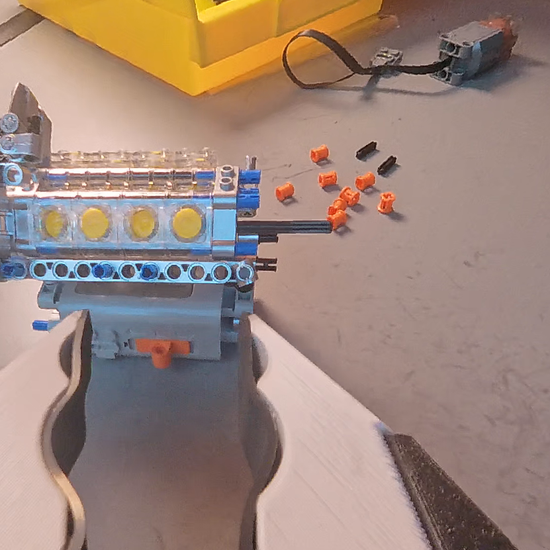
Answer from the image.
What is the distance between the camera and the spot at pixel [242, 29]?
Approx. 14.5 in
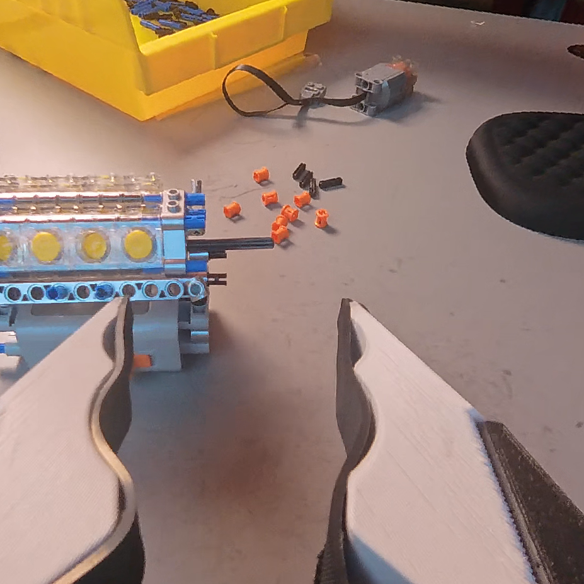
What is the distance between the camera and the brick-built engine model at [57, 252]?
Approx. 6.8 in
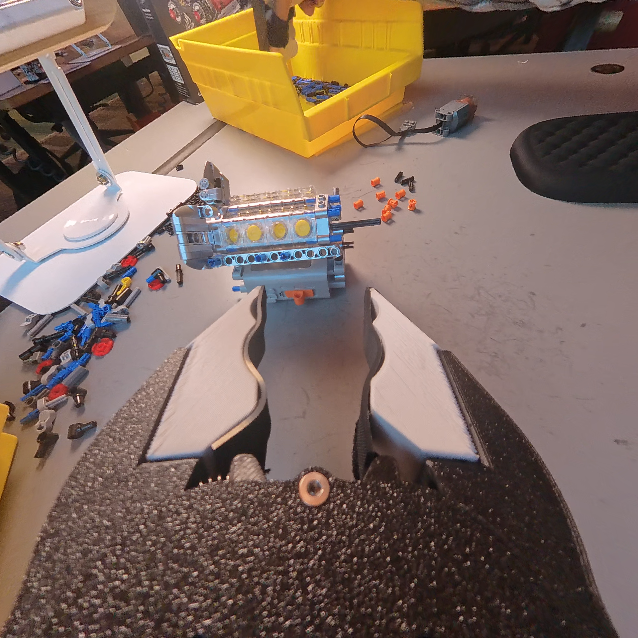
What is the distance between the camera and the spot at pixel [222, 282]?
Approx. 9.7 in
